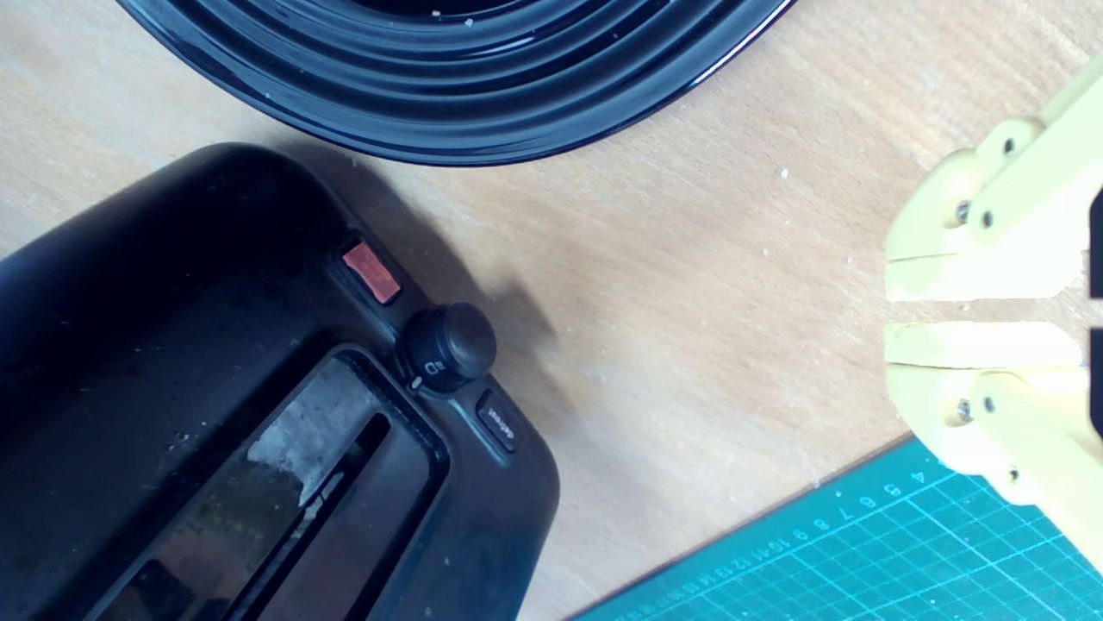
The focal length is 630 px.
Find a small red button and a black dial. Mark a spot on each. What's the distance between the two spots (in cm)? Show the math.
Small red button: at (371, 271), depth ≈ 24.4 cm
Black dial: at (450, 346), depth ≈ 23.9 cm
Difference across the image ≈ 4.2 cm
Depth difference = 24.4 - 23.9 = 0.5 cm
Straight-line distance = √(difference across the image² + depth difference²) = √(4.2² + 0.5²) = 4.2 cm
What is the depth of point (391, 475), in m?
0.226
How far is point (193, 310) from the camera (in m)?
0.192
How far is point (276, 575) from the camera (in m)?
0.183
